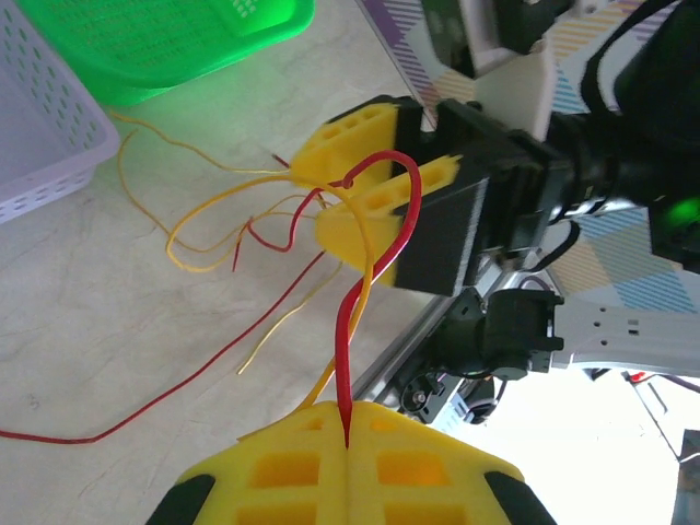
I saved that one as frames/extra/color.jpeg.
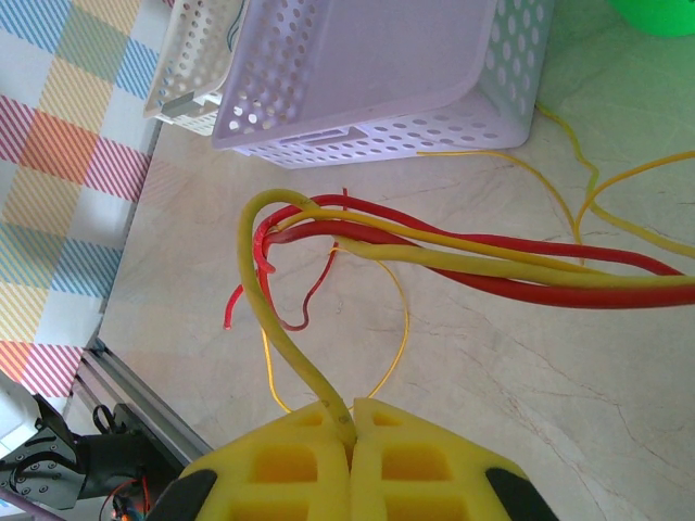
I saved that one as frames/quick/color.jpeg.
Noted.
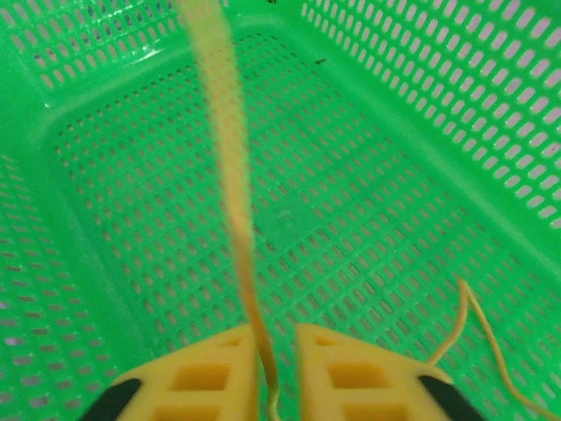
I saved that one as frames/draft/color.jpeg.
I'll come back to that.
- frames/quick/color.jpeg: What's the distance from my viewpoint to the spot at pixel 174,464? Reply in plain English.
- Its depth is about 43.3 cm.
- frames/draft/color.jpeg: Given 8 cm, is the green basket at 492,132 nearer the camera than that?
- No
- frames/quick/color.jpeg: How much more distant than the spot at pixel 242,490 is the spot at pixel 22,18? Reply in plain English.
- 55.0 cm behind.
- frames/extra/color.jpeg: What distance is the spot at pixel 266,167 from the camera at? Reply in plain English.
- I'd say 46.0 cm.
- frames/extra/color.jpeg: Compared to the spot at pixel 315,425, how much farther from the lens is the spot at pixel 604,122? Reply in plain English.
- 12.7 cm, approximately.
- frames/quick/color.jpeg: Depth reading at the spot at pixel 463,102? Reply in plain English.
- Estimated at 21.1 cm.
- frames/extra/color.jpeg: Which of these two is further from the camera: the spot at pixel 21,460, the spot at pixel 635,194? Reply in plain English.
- the spot at pixel 21,460
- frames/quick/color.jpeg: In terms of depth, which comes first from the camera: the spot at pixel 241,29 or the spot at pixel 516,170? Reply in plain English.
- The nearer one is the spot at pixel 516,170.
